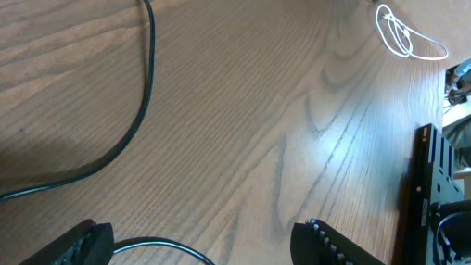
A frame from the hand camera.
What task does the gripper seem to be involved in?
Possibly handling cords or cables
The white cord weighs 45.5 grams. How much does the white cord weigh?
The white cord weighs 45.5 grams.
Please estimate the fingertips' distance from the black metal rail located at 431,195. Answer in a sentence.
That's about 414 mm.
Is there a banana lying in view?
No, there is no banana in view.
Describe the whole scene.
A brown wood-grain tabletop fills most of the view, with dark cables on the left and near the bottom. A looped white cord lies at the upper right, and a long black slotted part runs along the right edge. Two dark gripper fingertips show at the bottom.
